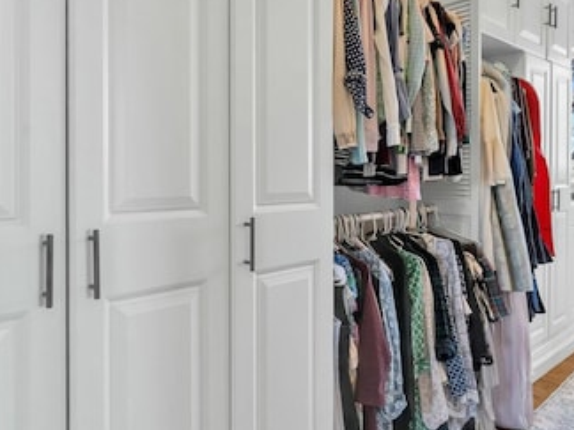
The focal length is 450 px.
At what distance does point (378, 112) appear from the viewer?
161cm

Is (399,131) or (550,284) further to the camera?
(550,284)

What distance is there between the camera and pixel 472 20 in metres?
2.06

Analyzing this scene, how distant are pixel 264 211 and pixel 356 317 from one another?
1.97 ft

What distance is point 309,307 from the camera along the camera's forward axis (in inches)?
54.7

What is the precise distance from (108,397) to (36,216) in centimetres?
41

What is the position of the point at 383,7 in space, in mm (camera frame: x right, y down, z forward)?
(359, -779, 1611)

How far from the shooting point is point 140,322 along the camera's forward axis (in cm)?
102

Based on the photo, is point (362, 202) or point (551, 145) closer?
point (362, 202)

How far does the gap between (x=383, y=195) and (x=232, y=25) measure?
1.03m

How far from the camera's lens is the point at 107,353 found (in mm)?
973

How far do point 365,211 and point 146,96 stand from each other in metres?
1.46

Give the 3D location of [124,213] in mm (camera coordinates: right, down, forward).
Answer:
(-350, -9, 967)

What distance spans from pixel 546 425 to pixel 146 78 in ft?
8.19

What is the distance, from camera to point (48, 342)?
2.94 feet

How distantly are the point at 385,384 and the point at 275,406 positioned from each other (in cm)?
45

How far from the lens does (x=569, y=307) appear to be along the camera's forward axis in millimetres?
3150

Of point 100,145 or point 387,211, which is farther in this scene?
point 387,211

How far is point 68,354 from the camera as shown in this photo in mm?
923

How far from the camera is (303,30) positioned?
4.21 feet

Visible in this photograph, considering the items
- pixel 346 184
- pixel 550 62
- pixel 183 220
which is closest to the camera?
pixel 183 220

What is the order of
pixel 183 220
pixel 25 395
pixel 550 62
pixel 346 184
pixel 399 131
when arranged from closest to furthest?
pixel 25 395 → pixel 183 220 → pixel 399 131 → pixel 346 184 → pixel 550 62

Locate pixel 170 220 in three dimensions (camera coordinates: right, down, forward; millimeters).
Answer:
(-269, 6, 1041)
